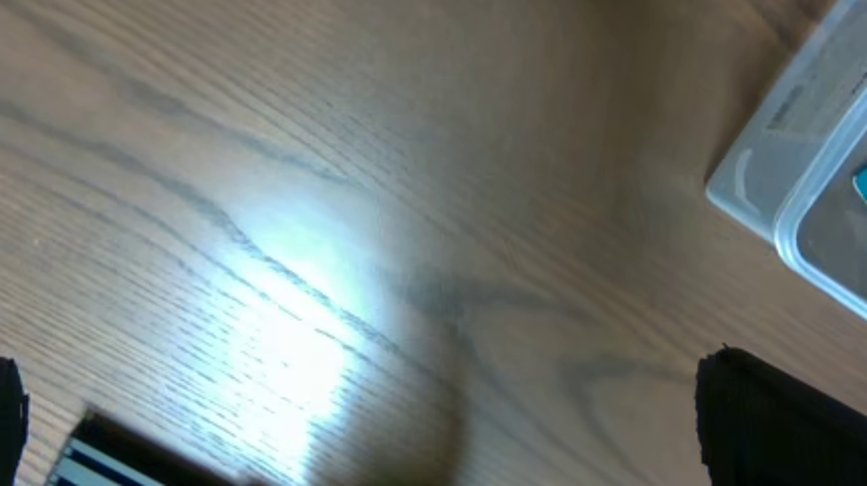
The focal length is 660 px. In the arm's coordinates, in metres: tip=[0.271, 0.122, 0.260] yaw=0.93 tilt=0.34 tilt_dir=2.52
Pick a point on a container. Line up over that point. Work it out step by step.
Container: at (843, 103)
Going straight down, the gripper lands at: (381, 157)
Error right in the picture ≈ 0.197 m
Error up in the picture ≈ 0.036 m
Picture right, in the arm's axes = (cos(yaw), sin(yaw)) = (cos(0.93), sin(0.93)) = (0.598, 0.802)
Picture up, in the arm's axes = (-sin(yaw), cos(yaw)) = (-0.802, 0.598)
Move = error right × picture right + error up × picture up = 0.197 × (0.598, 0.802) + 0.036 × (-0.802, 0.598) = (0.089, 0.180) m
New position = tip + move = (0.271, 0.122) + (0.089, 0.180) = (0.360, 0.302) m
Distance to move = √(0.089² + 0.180²) = 0.201 m
Lined up to begin with (within 0.02 m)? 0.201 ≥ 0.02, so no
